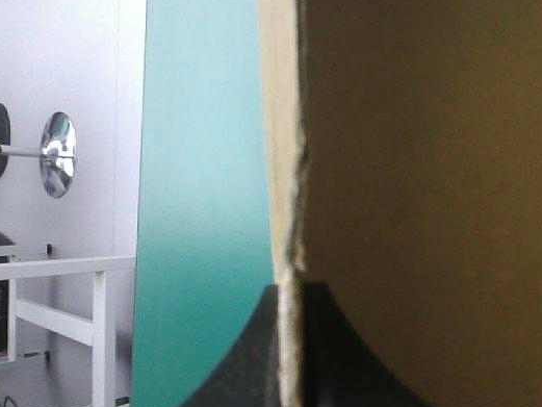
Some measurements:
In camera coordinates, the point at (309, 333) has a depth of 9.4 centimeters.
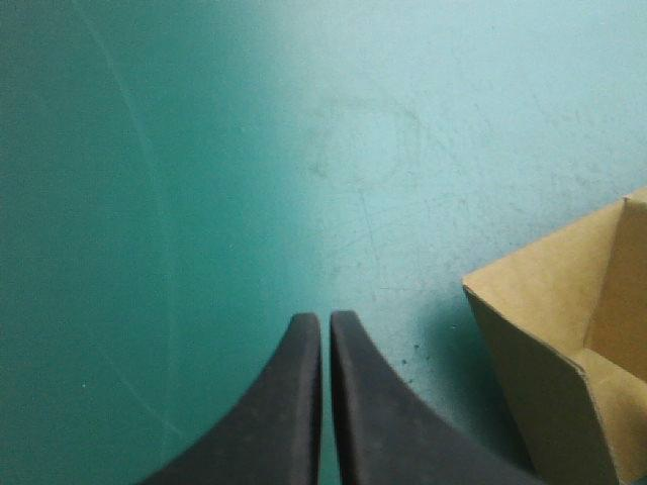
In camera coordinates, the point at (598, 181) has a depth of 34.5 centimeters.
